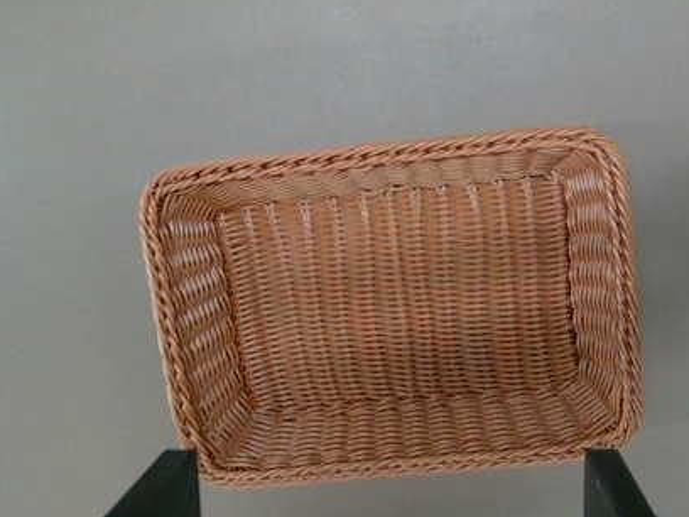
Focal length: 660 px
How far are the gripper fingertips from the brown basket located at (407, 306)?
about 35.8 cm
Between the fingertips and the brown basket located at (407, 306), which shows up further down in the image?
the fingertips
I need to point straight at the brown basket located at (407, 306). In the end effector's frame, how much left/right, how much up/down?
1.1 cm left / 4.1 cm down
